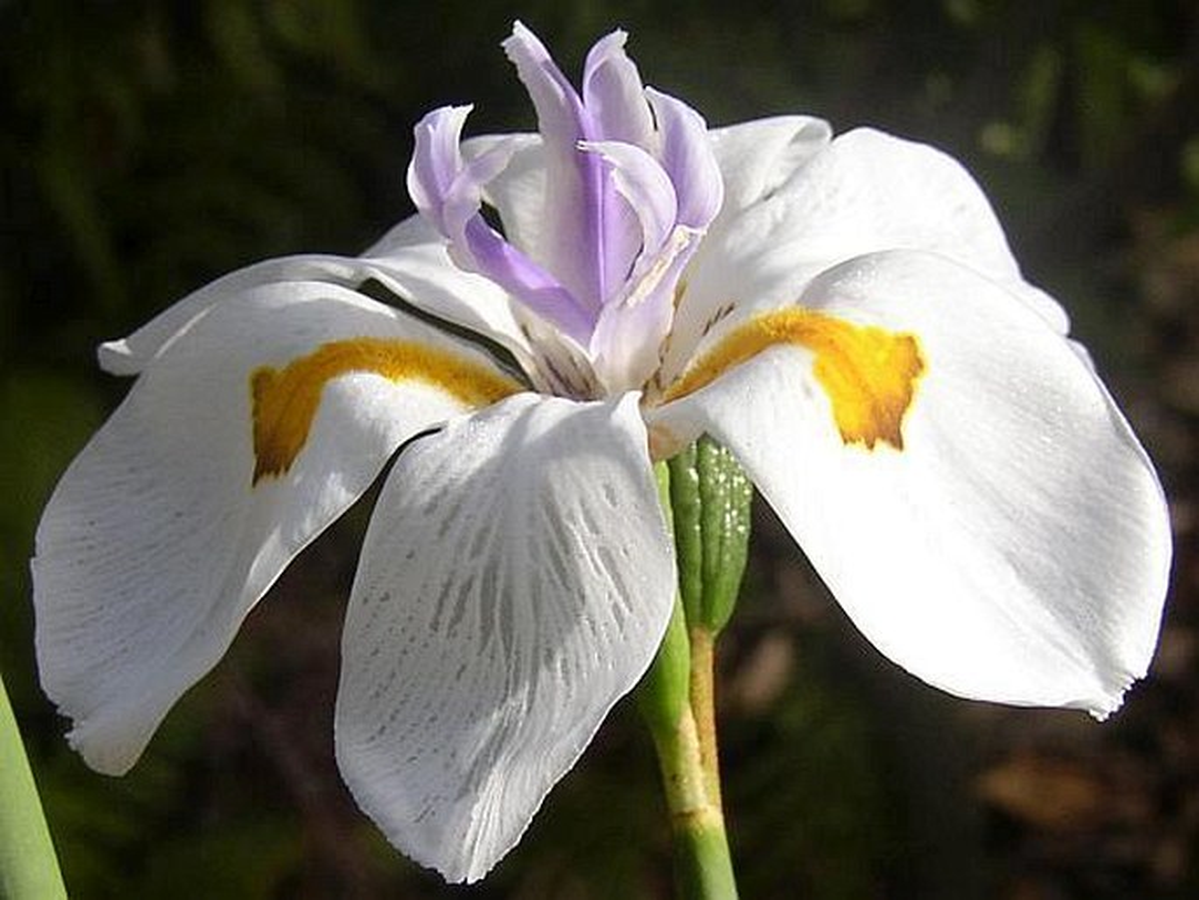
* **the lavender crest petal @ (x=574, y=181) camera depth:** 0.304 meters.
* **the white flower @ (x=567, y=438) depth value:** 0.275 meters.
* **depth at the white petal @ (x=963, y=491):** 0.280 meters.
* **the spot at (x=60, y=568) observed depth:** 0.293 meters.
